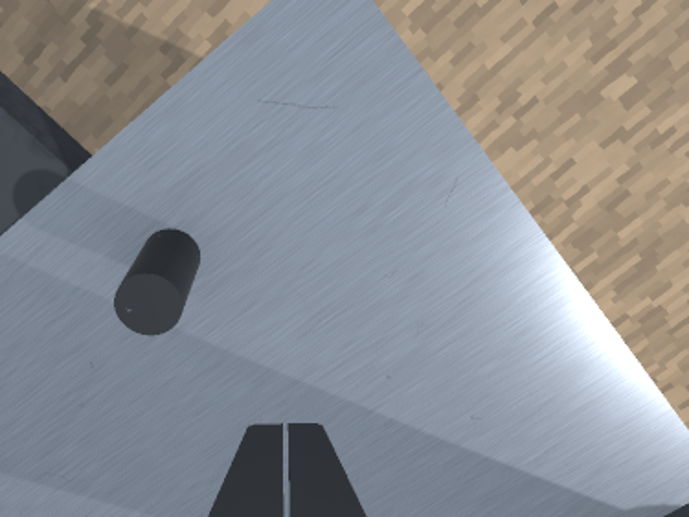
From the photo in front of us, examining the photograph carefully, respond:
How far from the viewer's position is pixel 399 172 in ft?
0.79

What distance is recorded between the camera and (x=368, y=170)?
9.46 inches

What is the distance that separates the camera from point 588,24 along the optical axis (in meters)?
0.84

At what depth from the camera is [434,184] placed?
0.801 ft

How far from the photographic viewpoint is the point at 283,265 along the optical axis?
0.829ft

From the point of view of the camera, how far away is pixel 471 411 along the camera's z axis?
284 millimetres

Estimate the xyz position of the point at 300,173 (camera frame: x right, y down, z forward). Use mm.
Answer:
(-17, -32, 239)

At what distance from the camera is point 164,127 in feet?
0.75

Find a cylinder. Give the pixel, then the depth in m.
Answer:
[158, 282], 0.207 m

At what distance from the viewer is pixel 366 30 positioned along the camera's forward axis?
221 millimetres
